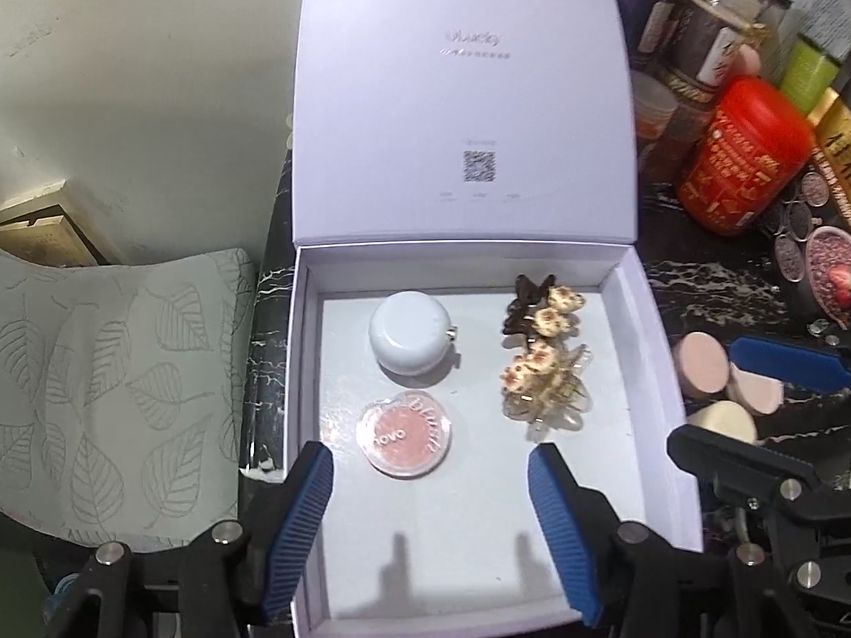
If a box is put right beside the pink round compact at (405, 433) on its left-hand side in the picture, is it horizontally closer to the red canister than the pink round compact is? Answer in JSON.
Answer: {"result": "no"}
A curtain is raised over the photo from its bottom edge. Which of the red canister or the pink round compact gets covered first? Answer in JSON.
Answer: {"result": "the pink round compact"}
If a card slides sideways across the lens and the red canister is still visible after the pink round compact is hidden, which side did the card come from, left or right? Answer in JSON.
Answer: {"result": "left"}
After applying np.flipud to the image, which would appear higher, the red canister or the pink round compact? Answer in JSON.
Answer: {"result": "the pink round compact"}
